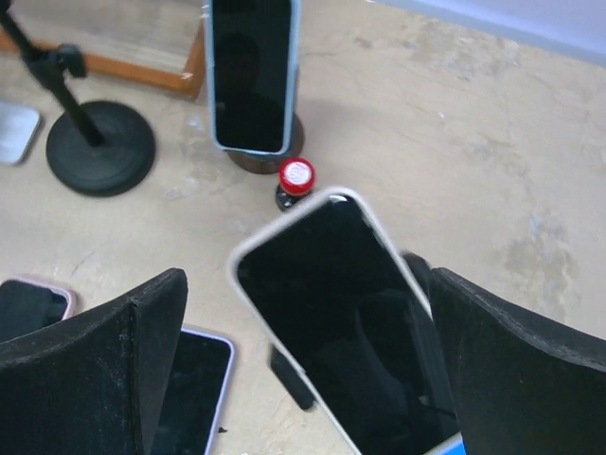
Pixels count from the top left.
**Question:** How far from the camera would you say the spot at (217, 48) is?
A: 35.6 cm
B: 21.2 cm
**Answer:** A

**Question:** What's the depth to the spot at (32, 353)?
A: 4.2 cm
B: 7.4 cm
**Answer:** B

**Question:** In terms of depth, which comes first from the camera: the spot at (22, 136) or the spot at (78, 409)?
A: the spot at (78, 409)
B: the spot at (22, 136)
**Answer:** A

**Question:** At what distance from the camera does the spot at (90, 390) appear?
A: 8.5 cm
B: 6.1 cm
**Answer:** A

